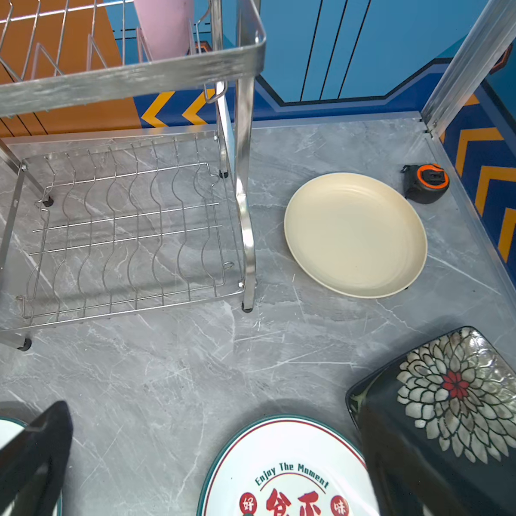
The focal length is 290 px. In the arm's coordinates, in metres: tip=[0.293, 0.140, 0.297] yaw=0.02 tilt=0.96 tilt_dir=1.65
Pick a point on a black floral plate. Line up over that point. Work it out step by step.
Black floral plate: pixel (455, 401)
Going straight down, the gripper lands at: (232, 414)
Offset right in the picture ≈ 0.258 m
Offset up in the picture ≈ 0.010 m
Picture right, in the arm's axes = (cos(yaw), sin(yaw)) = (cos(0.02), sin(0.02)) = (1.000, 0.020)
Picture up, in the arm's axes = (-sin(yaw), cos(yaw)) = (-0.020, 1.000)
Move = offset right × picture right + offset up × picture up = 0.258 × (1.000, 0.020) + 0.010 × (-0.020, 1.000) = (0.258, 0.015) m
Goal = tip + move = (0.293, 0.140) + (0.258, 0.015) = (0.551, 0.155) m
Length of the move = √(0.258² + 0.015²) = 0.258 m
Already lined up (within 0.02 m)? 0.258 ≥ 0.02, so no
